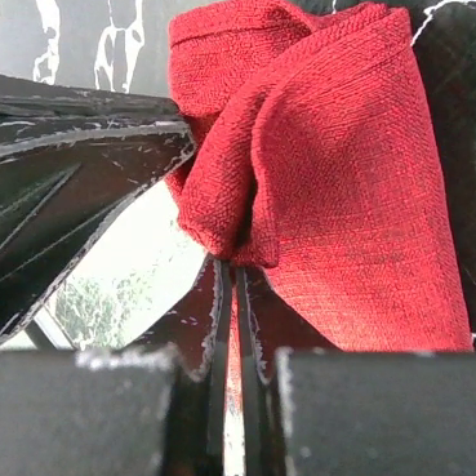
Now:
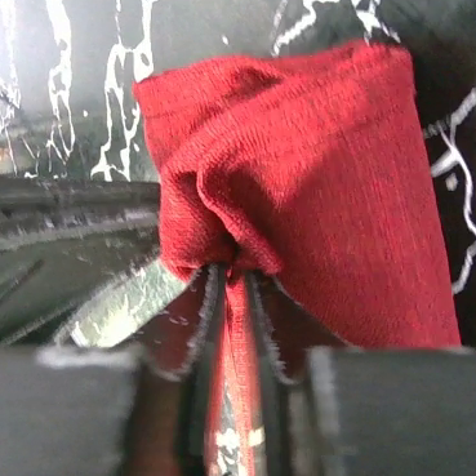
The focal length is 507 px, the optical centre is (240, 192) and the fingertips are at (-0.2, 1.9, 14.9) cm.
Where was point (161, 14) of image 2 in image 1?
out of view
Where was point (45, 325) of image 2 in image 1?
[75, 236]
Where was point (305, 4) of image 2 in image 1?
out of view
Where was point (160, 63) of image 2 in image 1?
[152, 38]
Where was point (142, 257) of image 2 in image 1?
[162, 168]
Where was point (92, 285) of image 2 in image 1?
[118, 194]
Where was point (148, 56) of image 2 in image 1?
[140, 32]
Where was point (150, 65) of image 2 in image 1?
[141, 40]
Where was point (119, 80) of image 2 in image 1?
[109, 58]
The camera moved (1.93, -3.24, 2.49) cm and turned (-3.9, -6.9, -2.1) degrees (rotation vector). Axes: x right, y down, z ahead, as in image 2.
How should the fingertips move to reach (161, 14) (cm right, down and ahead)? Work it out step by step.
Match in image 1: out of view, so can't triangulate
Estimated depth ≈ 17.1 cm
Right of the camera = (x - centre x) × depth / focal length = (161 - 240) × 17.1 / 507 = -2.7 cm
Down from the camera = (y - centre y) × depth / focal length = (14 - 192) × 17.1 / 507 = -6.0 cm
Offset = (right, down, depth) - fingertips = (-2.7, -6.0, 17.1) - (-0.2, 1.9, 14.9) = (-2.5, -7.9, 2.2) cm
If I closed now, would that point be between the fingertips? no
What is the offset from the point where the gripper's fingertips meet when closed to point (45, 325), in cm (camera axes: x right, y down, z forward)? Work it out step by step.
Match in image 1: (75, 236)
Lens distortion: small
With the camera's turn undone = (75, 236) rotated by (3.9, 6.9, 2.1) degrees = (140, 196)
Disparity in y = 196 - 325 = -129 px
Pixels from centre = 196 - 192 = 4 px
Depth = (focal length × move down - pixels from centre × move ahead) / disparity = (507 × (-3.24) - 4 × 2.49) / (-129) = (-1642.68 - 9.96) / (-129) = -1652.64 / (-129) = 12.8 cm
Right of the camera = (x - centre x) × depth / focal length = (45 - 240) × 12.8 / 507 = -4.9 cm
Down from the camera = (y - centre y) × depth / focal length = (325 - 192) × 12.8 / 507 = 3.4 cm
Offset = (right, down, depth) - fingertips = (-4.9, 3.4, 12.8) - (-0.2, 1.9, 14.9) = (-4.7, 1.5, -2.1) cm
If I closed now, would that point be between the fingertips? maybe
